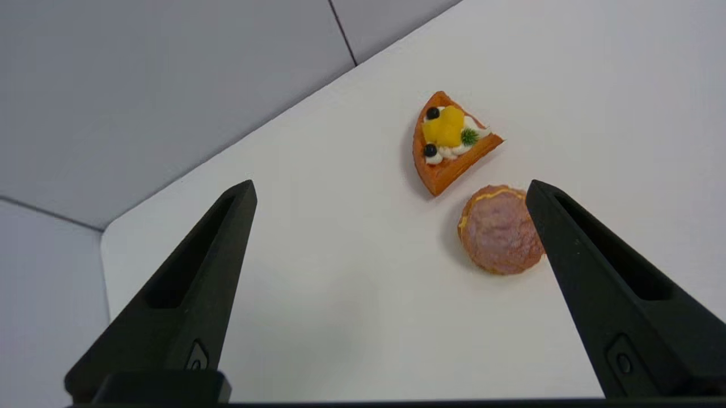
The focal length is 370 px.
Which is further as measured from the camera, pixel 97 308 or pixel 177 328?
pixel 97 308

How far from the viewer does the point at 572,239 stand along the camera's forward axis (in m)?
0.097

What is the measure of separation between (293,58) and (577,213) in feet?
1.274

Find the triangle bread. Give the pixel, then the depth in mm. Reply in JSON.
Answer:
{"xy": [447, 144], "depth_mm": 334}

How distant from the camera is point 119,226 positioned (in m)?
0.470

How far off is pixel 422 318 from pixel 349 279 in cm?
8.0

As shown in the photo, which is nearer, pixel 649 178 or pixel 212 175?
pixel 649 178

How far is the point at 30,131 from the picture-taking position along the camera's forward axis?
0.346 m

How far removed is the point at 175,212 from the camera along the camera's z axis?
0.453 metres

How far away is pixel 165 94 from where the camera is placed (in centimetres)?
38.0

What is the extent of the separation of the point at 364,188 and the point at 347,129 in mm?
82

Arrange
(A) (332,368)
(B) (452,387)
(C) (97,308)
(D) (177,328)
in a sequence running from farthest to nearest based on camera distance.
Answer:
(C) (97,308)
(A) (332,368)
(B) (452,387)
(D) (177,328)

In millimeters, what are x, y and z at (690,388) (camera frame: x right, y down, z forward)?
(55, 31, 62)

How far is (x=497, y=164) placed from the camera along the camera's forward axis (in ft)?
1.190

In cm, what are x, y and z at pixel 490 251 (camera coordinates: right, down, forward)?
(9.7, 3.4, 28.9)

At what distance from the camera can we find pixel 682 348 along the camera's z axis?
0.064 meters

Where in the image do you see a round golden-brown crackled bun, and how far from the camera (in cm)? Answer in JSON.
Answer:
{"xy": [499, 230], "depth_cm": 28.3}

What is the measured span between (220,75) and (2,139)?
20.6 cm

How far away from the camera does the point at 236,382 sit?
353mm
